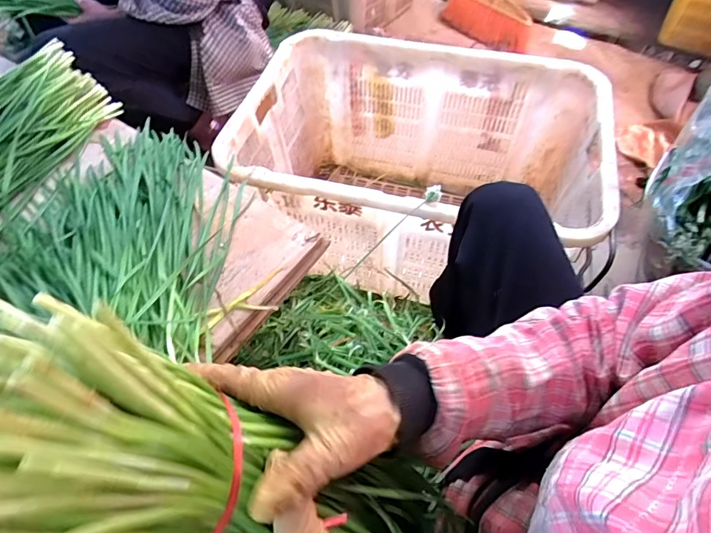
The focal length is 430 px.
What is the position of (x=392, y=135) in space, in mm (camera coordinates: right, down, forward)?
(93, -328, 1090)

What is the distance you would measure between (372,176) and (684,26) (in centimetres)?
110.6

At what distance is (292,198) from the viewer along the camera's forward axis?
0.75 m

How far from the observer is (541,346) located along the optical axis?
0.34m

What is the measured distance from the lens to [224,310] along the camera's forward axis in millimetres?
531

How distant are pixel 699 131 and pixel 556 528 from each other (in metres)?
0.68

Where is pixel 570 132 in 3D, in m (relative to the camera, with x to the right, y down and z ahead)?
(0.472, -0.294, 0.952)

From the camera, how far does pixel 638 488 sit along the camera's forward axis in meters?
0.21

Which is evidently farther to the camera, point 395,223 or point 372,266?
point 372,266

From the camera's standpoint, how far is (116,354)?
180 mm

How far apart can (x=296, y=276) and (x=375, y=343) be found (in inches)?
5.43

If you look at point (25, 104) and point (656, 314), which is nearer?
point (656, 314)

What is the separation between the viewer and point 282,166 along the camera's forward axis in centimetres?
97.1

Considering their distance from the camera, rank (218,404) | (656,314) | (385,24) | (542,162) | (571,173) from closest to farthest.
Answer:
(218,404)
(656,314)
(571,173)
(542,162)
(385,24)

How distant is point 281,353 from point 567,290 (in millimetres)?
384

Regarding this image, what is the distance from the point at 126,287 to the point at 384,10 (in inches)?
55.54

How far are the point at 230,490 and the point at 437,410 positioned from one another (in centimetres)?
14.3

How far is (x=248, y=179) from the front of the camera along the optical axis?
708 mm

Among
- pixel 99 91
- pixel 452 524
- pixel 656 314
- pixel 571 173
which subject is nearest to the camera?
pixel 656 314

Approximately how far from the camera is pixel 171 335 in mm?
470

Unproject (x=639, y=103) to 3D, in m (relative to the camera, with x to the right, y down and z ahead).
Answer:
(0.875, -0.503, 1.337)

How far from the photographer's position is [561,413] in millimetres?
348

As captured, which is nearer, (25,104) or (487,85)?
(25,104)
